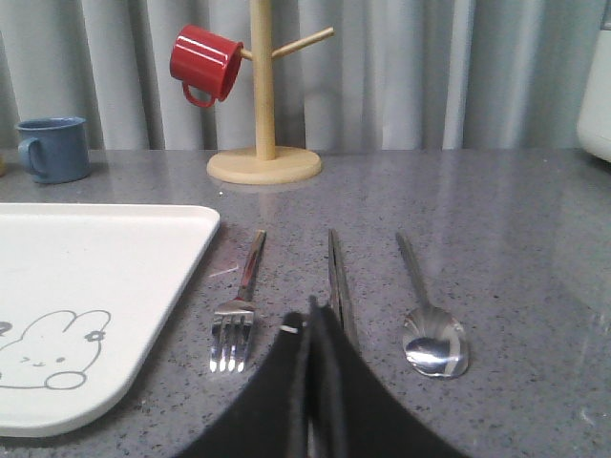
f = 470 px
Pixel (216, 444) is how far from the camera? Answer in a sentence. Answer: From the viewpoint of this photo, pixel (216, 444) is 6.4 centimetres away.
